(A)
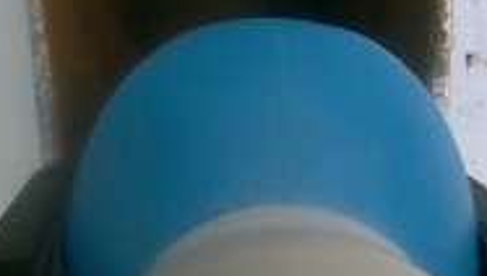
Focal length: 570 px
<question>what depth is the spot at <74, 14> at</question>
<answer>165 mm</answer>
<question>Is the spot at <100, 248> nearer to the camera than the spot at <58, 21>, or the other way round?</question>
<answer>The spot at <100, 248></answer>
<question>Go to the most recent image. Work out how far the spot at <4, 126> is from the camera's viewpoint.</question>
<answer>310 mm</answer>
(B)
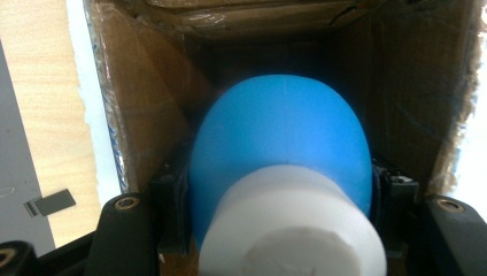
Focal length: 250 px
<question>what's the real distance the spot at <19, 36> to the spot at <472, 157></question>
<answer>461 mm</answer>
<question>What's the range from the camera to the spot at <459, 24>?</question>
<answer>66 mm</answer>
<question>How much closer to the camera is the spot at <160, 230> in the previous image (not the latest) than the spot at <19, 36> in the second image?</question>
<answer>170 mm</answer>
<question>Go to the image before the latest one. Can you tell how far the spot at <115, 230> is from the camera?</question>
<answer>78 mm</answer>
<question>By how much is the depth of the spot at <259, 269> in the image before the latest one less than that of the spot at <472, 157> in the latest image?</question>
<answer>181 mm</answer>
